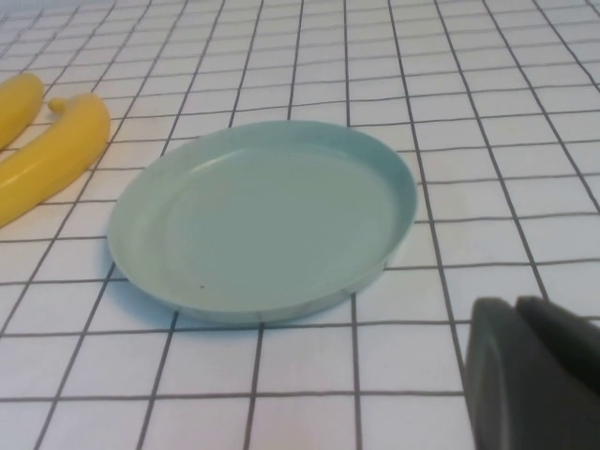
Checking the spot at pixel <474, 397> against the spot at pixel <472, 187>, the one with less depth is the spot at pixel <474, 397>.
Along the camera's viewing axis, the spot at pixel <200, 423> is 0.266 meters out.
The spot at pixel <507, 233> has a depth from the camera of 0.339 meters.
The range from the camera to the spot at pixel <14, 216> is 0.394 meters.
